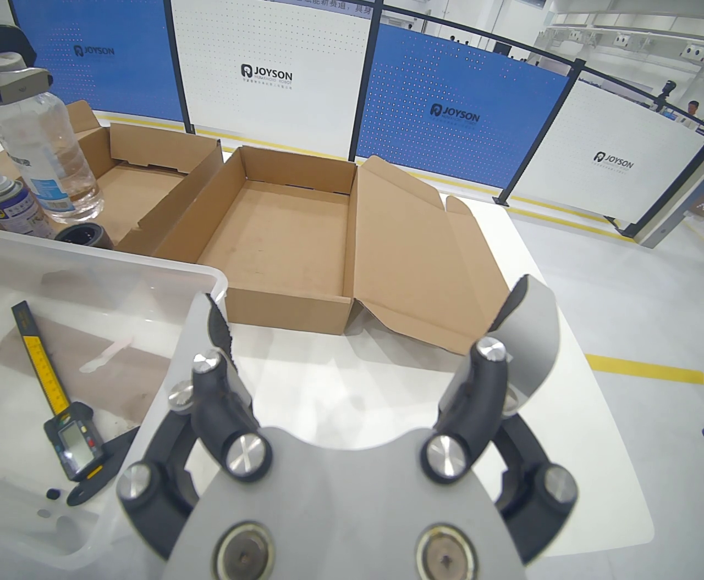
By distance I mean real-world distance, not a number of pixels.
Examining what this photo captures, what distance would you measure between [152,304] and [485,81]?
96.91 inches

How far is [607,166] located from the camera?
2.12 m

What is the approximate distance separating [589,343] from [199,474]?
6.135 ft

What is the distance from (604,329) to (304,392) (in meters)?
1.98

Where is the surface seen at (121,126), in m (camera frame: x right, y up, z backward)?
(-0.410, 0.273, -0.436)

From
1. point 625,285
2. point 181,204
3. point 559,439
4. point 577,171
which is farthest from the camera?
point 577,171

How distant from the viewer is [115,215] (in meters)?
0.38

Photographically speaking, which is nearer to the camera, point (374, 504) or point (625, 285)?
point (374, 504)

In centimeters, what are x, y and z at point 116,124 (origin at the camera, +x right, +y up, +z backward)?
(-42.1, 27.8, -43.6)

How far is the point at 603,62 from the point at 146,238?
3776 mm

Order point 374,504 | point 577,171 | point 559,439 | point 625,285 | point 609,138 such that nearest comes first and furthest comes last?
1. point 374,504
2. point 559,439
3. point 625,285
4. point 609,138
5. point 577,171

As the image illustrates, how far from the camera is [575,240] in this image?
216.4cm

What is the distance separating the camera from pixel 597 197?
2334mm

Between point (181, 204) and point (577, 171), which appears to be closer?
point (181, 204)

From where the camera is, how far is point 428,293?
0.34 metres

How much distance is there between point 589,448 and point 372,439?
0.25 meters

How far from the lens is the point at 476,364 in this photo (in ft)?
0.24

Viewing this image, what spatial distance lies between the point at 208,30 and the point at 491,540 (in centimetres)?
276.0

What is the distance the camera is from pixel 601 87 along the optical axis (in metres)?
1.79

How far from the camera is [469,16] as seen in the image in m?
2.12

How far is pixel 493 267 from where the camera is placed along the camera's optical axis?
446 mm

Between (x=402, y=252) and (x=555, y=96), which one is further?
(x=555, y=96)

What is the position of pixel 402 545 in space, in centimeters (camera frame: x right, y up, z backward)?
(0.9, -4.8, -4.5)
